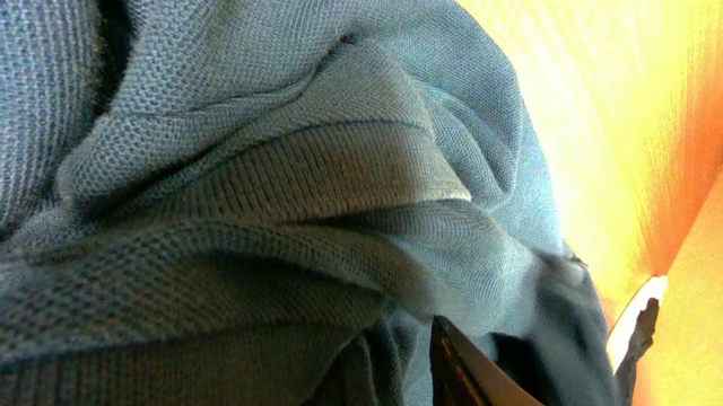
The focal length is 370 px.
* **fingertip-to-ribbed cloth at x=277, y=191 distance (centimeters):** 4.3
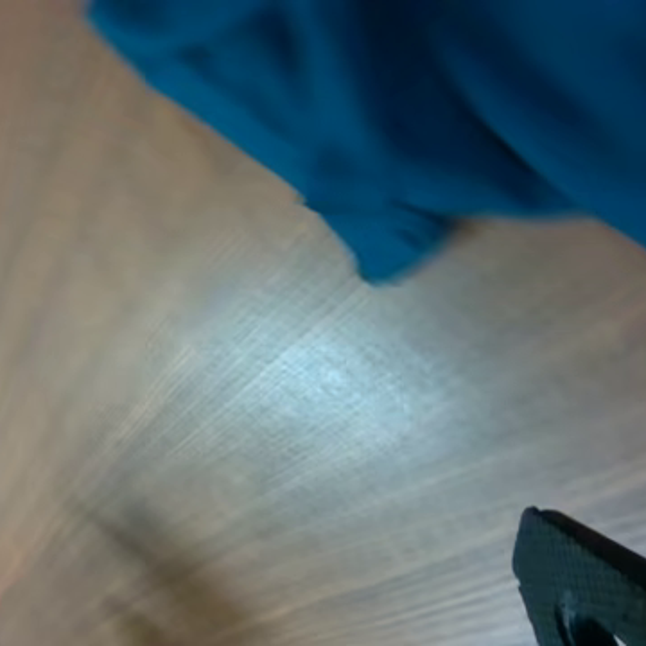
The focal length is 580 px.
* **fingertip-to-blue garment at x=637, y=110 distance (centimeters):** 12.5
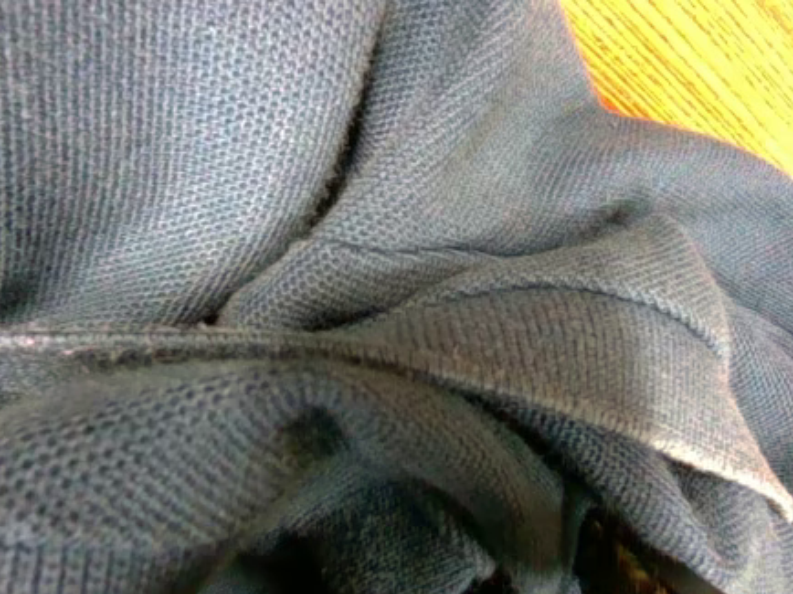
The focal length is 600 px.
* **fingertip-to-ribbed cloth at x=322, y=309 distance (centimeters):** 3.8
